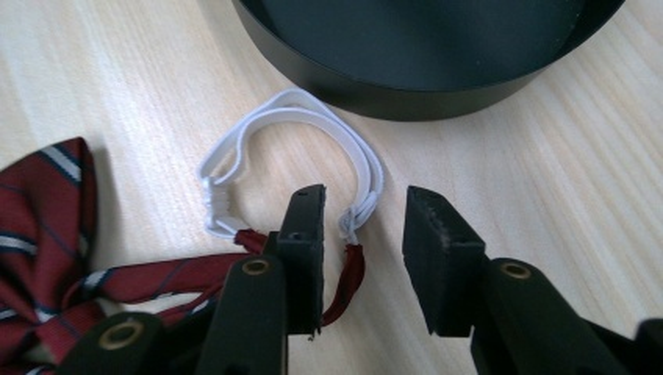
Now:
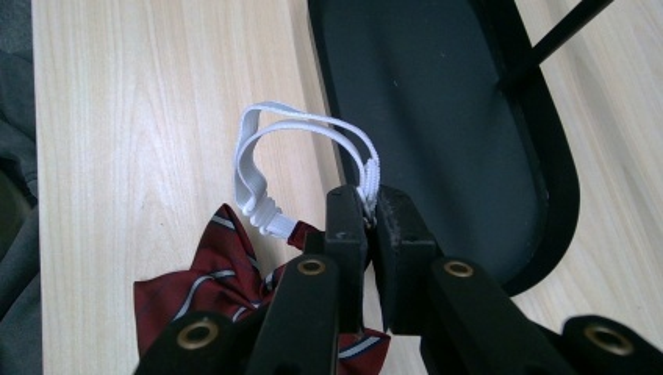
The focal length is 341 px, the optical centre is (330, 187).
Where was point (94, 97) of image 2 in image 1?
out of view
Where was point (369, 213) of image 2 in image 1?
moved
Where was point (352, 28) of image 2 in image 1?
out of view
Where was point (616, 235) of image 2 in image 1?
out of view
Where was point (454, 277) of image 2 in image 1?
on the gripper
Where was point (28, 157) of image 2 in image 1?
out of view
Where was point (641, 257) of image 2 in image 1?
out of view
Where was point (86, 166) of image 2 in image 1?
out of view
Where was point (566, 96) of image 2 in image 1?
out of view
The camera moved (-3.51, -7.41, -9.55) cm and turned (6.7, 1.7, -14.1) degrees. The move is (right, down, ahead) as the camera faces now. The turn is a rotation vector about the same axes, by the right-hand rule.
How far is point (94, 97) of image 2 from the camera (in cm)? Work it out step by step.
In image 1: out of view, so can't triangulate
Estimated depth: about 24.6 cm
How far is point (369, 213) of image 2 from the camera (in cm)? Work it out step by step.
In image 1: it moved, so can't triangulate
Estimated depth: about 9.6 cm
